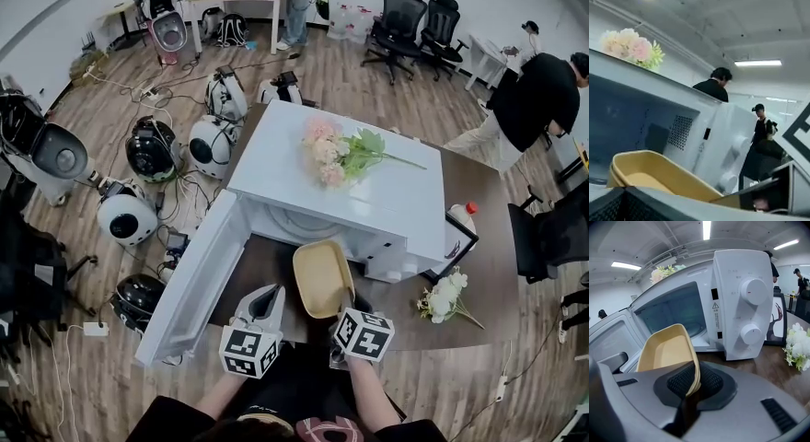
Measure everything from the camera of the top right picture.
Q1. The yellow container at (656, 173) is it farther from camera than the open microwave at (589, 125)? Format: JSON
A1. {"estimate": false}

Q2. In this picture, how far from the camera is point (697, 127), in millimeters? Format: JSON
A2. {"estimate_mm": 306}

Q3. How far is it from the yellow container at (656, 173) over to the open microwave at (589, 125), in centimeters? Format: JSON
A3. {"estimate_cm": 29.2}

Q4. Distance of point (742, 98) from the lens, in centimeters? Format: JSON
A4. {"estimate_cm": 569.1}

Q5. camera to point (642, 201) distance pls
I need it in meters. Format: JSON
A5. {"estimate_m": 0.080}

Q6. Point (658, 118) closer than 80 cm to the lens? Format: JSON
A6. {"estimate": true}

